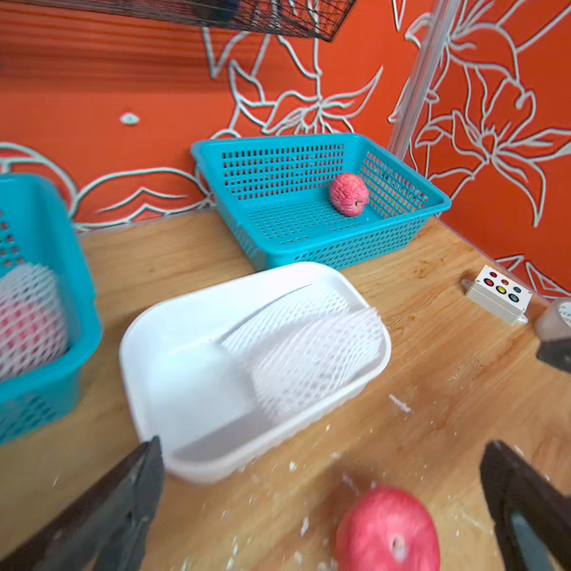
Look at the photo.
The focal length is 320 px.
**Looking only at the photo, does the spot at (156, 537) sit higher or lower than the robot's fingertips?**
lower

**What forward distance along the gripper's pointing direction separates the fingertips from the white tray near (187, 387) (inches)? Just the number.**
7.1

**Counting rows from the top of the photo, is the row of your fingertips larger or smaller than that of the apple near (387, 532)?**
smaller

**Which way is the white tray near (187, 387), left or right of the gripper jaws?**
left

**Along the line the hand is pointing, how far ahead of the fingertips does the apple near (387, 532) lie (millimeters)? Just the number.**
61

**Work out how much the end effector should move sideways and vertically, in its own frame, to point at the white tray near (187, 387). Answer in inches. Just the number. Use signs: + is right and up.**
[-5.5, -6.0]

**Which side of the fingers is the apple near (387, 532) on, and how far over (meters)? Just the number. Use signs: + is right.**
0.043

